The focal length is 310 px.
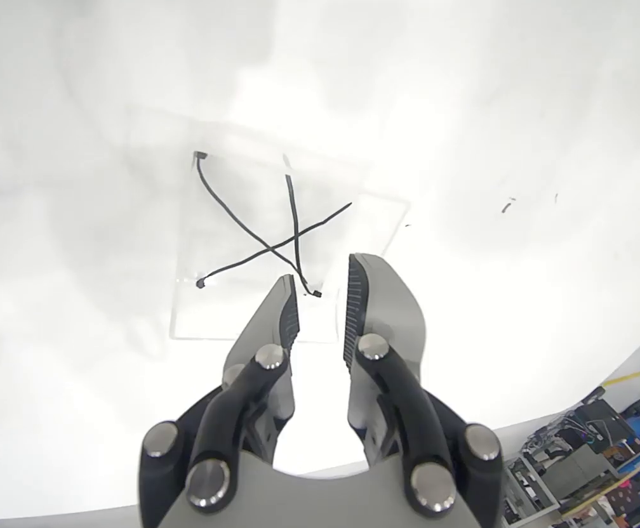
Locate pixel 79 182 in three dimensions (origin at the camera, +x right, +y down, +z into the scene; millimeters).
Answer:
(-109, -38, 129)

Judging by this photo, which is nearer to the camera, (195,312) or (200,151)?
(200,151)

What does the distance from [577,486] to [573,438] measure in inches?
22.34

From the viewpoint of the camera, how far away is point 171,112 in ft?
0.412

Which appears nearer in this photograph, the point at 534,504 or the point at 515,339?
the point at 515,339

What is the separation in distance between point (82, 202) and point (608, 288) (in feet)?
1.595

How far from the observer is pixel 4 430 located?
202 mm

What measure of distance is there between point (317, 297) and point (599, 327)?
1.377 feet

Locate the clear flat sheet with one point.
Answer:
[364,224]

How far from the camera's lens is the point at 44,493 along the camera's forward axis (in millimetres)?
263

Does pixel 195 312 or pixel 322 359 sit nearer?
pixel 195 312

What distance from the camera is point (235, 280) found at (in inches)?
7.24

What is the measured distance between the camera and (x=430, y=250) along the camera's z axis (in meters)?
0.215

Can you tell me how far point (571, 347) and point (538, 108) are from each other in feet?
1.217

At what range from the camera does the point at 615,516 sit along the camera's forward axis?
3.043m

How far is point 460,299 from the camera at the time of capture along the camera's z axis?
0.856 feet

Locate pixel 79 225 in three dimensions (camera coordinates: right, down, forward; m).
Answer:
(-0.117, -0.019, 0.140)

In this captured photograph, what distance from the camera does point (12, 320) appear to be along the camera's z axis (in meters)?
0.156
